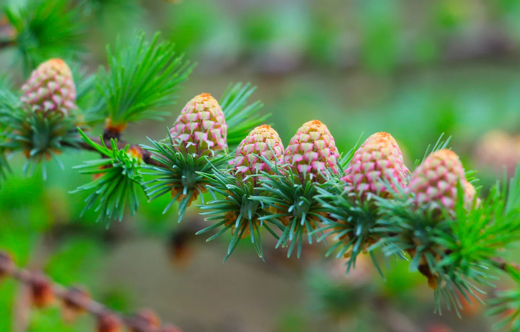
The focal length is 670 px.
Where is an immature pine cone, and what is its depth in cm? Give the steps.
Position in the image: (376, 167)
Opposite edges: (355, 192), (396, 142)
Size in pixels = sqrt((396 - 355)**2 + (192 - 142)**2) = 65 px
Real size ~ 2.1 cm
Depth = focal length * real size / size in pixels = 670 * 2.1 / 65 = 21.6 cm
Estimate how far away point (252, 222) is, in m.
0.230
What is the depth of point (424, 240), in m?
0.207
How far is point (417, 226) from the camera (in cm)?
20.6
